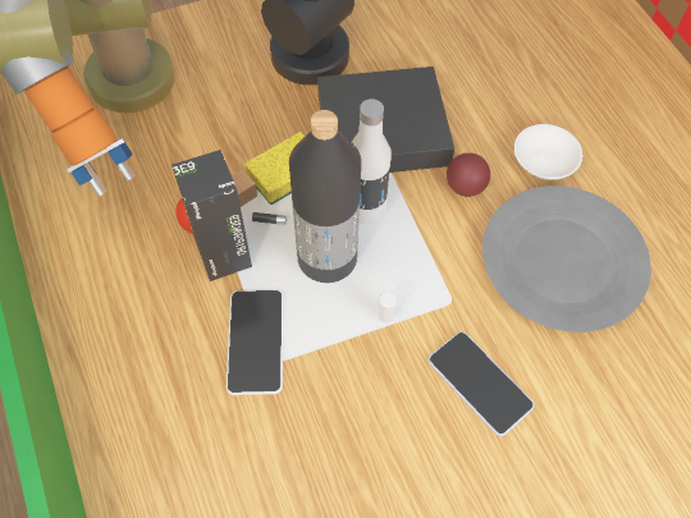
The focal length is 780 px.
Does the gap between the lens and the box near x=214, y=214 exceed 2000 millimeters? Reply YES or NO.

NO

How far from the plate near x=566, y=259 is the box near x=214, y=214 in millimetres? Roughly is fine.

A string stretched from the box near x=214, y=214 to the plate near x=566, y=259 would measure 517 millimeters.

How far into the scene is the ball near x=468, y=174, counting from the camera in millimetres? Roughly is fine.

The camera sees the ball near x=468, y=174 at a depth of 1151 millimeters.

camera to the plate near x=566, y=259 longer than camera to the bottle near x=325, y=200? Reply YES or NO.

YES

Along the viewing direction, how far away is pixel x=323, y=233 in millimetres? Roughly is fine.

The z-distance from the camera to pixel x=323, y=233 is 1006 millimeters.

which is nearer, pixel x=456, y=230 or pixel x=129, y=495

Of pixel x=456, y=230 and pixel x=129, y=495, the one in front from the camera's view is pixel x=129, y=495.

